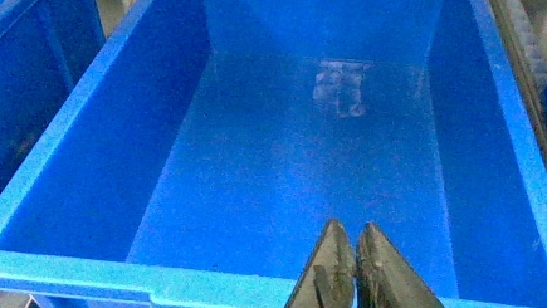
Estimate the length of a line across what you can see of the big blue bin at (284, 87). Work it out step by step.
True span ≈ 37.5 cm
Opposite edges: (17, 174), (530, 131)
Span in pixels = √((530 − 17)² + (174 − 131)²) = 515 px
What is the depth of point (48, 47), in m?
0.547
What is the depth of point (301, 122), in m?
0.640
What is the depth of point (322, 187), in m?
0.553
